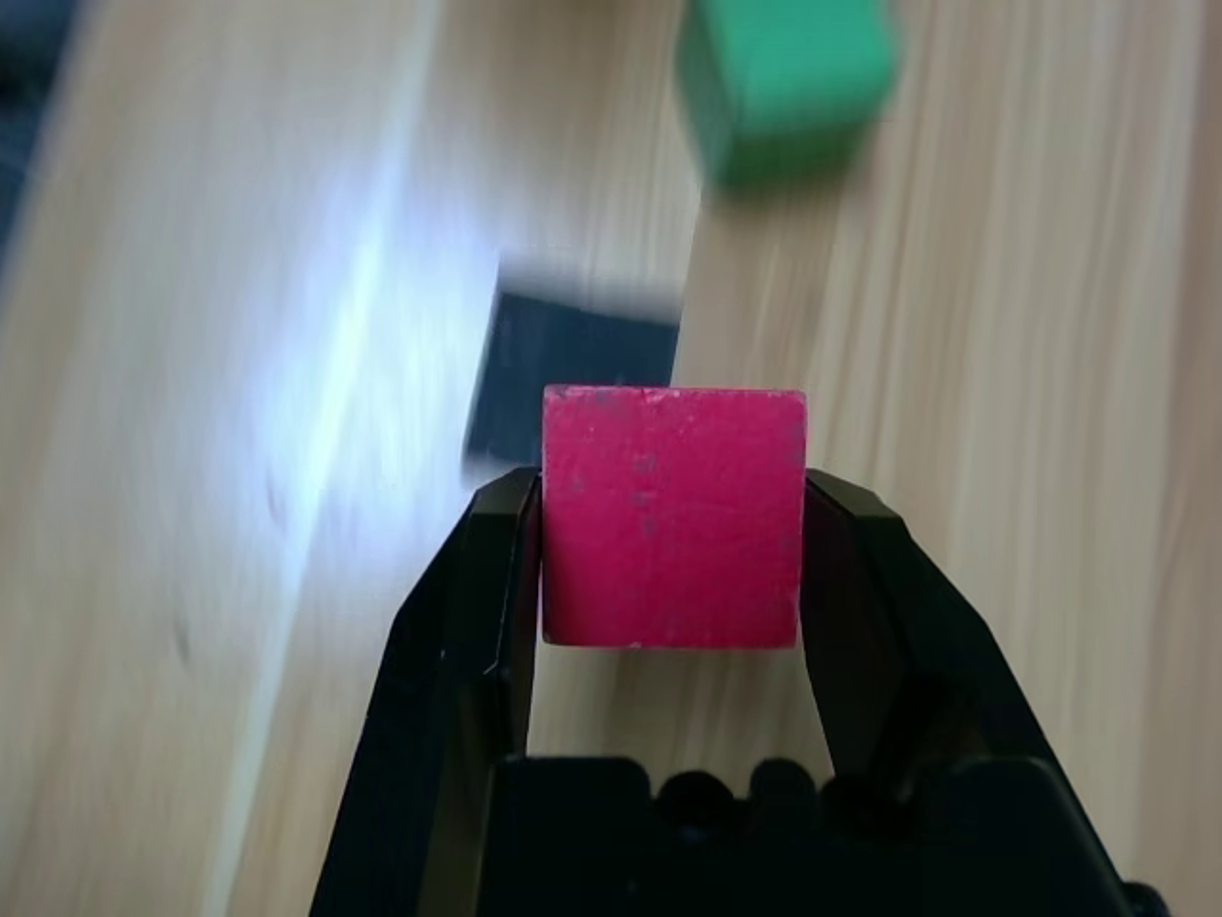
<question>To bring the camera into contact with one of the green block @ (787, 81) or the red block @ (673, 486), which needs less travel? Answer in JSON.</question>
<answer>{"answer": "the red block"}</answer>
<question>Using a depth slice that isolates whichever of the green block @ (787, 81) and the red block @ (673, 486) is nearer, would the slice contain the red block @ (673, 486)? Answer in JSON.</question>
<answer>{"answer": "yes"}</answer>
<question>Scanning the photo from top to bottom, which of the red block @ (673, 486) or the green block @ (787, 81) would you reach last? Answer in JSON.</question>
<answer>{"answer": "the red block"}</answer>
